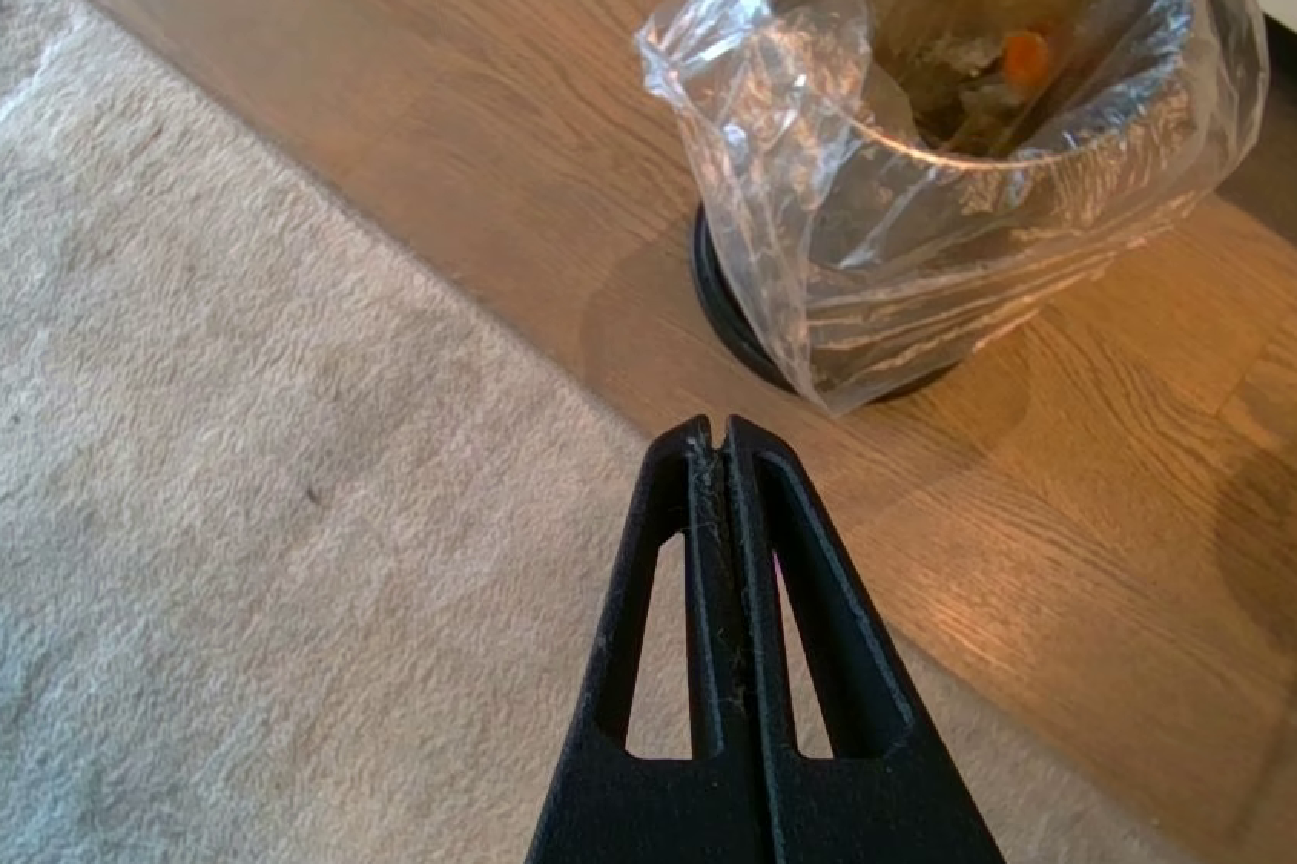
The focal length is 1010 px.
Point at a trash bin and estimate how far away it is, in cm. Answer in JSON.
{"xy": [969, 105], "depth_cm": 62.9}
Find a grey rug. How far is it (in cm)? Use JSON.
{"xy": [135, 504], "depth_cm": 72.9}
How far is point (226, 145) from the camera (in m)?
0.79
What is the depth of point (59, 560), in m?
0.72
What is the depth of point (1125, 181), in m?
0.45
